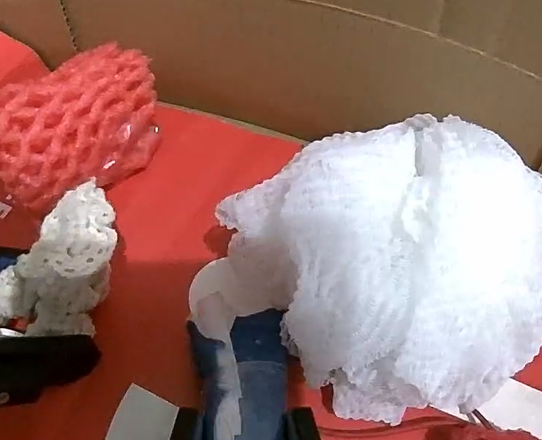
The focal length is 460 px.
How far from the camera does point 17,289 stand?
0.124m

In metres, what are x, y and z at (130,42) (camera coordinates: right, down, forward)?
(-0.061, -0.083, 0.188)

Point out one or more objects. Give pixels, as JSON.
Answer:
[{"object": "large white mesh bath pouf", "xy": [415, 272]}]

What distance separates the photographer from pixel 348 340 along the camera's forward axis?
0.329ft

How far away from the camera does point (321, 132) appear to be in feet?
0.611

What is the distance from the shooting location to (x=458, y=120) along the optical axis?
0.116 metres

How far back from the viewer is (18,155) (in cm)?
13.6

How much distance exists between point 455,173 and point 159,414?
0.107 m

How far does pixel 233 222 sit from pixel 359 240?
1.57 inches

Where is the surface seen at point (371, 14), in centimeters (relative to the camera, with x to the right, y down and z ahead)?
(3.3, -6.8, 13.6)

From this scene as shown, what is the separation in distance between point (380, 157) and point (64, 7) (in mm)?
170

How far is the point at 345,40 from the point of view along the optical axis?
14.8 centimetres

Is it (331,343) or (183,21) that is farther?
(183,21)

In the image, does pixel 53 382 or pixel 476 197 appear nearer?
pixel 476 197

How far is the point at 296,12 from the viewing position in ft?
0.483

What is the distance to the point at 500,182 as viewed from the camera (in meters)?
0.097

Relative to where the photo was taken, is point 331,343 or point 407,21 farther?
point 407,21

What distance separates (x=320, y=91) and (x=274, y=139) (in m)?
0.034
